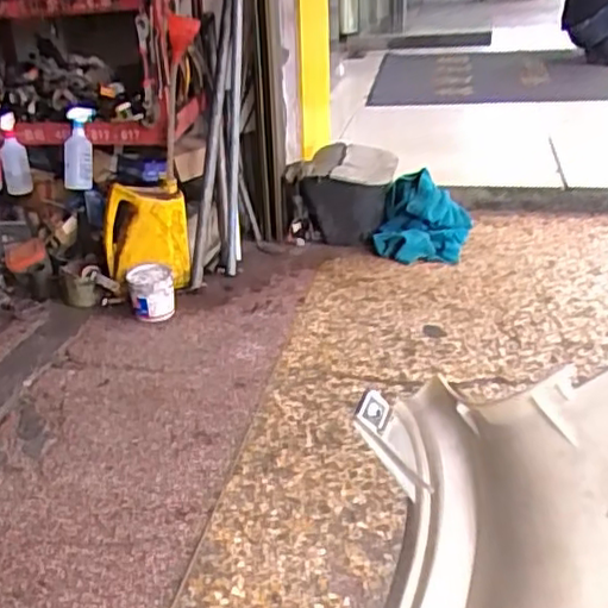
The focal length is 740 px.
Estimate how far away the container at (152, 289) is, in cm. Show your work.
Edges: (150, 263), (150, 322)
Actual size ≈ 15.1 cm
Apparent size = 322 - 263 = 59 px
Depth = focal length * actual size / apparent size = 740 * 15.1 / 59 = 189.4 cm
